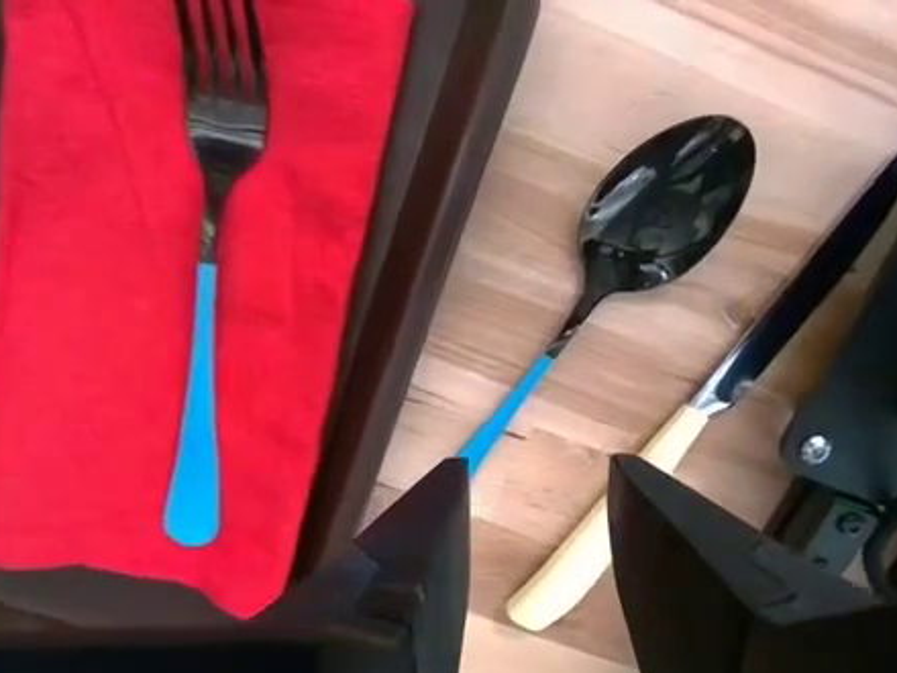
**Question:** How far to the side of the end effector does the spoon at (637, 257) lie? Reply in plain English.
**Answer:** Laterally, the spoon at (637, 257) lies away from the gripper tips by 4.4 centimetres to the right.

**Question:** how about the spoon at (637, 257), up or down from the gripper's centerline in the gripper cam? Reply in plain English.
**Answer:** Seen from the hand camera, aiming at the spoon at (637, 257) calls for a shift up.

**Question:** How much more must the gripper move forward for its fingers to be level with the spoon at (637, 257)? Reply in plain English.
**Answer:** The forward distance from the fingertips along the approach axis to the spoon at (637, 257) is 12.1 centimetres.

